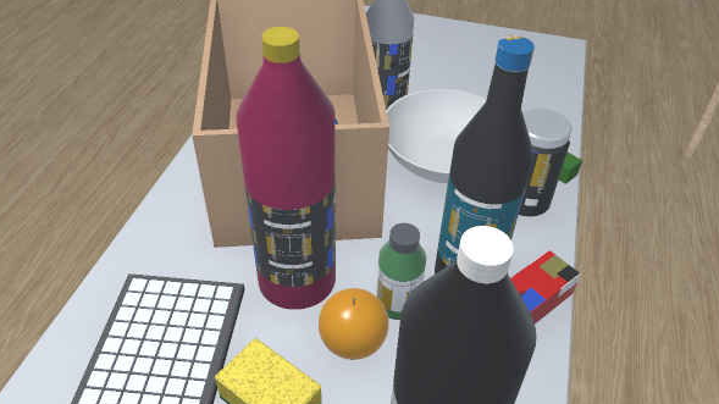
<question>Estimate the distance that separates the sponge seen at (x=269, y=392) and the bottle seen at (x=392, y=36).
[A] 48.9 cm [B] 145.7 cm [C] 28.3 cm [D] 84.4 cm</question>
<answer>A</answer>
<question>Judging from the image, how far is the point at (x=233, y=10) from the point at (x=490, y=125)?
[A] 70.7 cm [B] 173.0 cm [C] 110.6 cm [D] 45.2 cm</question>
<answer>D</answer>
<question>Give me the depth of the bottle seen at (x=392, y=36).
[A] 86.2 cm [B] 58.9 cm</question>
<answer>A</answer>
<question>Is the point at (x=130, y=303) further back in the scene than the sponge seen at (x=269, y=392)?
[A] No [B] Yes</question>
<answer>B</answer>
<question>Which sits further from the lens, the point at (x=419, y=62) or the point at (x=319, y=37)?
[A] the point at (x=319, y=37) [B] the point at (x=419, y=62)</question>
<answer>B</answer>
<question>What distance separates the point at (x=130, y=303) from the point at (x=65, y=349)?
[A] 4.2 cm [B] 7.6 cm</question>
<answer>B</answer>
